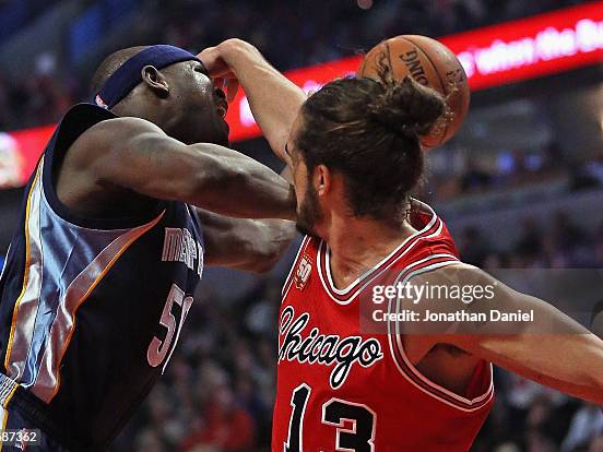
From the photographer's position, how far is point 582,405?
22.3 feet

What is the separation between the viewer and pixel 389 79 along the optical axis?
254 centimetres

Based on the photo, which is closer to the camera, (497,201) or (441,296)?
(441,296)

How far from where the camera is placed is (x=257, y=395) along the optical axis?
886 cm

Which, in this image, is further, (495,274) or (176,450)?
(176,450)

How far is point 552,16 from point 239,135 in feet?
13.1

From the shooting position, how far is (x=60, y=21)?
16.7 meters

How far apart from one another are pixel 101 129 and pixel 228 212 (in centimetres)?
46

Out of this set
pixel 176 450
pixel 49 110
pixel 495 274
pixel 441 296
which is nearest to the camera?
pixel 441 296

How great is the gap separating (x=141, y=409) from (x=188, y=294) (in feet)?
22.3

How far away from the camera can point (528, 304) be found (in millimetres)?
2222

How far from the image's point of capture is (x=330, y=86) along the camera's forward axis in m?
2.50

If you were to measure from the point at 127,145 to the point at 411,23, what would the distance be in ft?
27.8

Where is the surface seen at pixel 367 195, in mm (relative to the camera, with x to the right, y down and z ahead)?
(167, -76, 2448)

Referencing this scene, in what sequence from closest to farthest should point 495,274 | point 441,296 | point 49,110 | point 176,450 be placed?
point 441,296
point 495,274
point 176,450
point 49,110

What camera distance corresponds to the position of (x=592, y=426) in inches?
255

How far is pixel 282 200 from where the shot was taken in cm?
286

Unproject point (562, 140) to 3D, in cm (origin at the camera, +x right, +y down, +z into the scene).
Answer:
(323, -106, 1199)

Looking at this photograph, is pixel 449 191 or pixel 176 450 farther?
pixel 449 191

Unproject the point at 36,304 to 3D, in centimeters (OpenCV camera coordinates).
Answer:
(-80, 23, 290)

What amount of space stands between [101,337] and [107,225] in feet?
1.11

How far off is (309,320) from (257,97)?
851mm

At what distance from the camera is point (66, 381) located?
2.87 m
